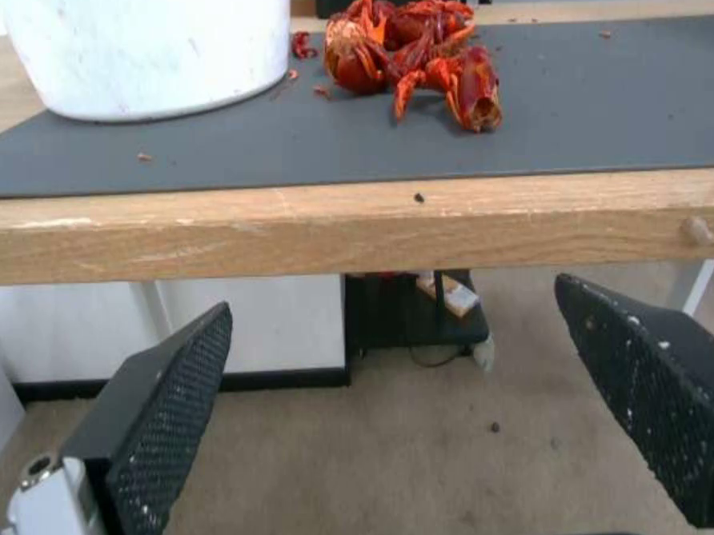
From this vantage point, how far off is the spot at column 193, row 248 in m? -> about 0.170 m
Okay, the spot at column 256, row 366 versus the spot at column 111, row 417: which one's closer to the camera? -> the spot at column 111, row 417
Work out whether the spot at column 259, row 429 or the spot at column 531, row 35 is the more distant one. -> the spot at column 259, row 429
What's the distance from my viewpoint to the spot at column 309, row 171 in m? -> about 0.195 m
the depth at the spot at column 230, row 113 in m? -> about 0.264 m
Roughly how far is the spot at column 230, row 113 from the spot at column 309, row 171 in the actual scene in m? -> about 0.102 m
